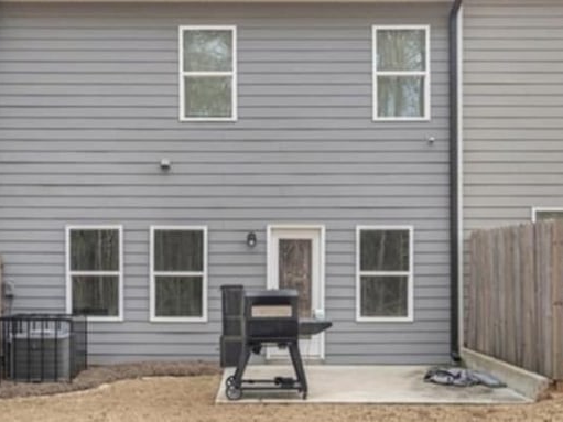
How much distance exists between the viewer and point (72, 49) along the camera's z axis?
9.89m

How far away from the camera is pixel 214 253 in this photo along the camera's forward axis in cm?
989

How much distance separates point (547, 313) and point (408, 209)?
2893 mm

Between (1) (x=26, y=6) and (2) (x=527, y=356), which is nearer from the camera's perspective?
(2) (x=527, y=356)

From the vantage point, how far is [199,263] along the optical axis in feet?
32.5

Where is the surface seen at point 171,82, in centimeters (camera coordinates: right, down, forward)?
(-142, -166, 993)

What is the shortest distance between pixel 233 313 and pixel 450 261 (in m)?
2.85

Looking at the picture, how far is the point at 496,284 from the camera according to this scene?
8.82 meters

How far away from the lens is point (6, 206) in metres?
9.82

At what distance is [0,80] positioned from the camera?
9.82m

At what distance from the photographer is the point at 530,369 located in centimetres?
779

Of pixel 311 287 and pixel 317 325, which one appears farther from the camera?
pixel 311 287

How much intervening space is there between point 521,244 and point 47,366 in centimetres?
541

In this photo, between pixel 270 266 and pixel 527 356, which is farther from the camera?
pixel 270 266

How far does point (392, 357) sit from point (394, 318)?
1.60 feet

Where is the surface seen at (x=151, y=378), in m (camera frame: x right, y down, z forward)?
(-1.52, 1.96, 9.03)

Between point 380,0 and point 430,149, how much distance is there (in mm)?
2000

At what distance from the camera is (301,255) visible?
10.0m

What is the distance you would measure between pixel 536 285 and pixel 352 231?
2831mm

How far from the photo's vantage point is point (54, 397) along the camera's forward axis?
8.03 meters

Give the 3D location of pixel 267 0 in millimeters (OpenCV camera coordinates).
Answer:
(-183, -2682, 9874)
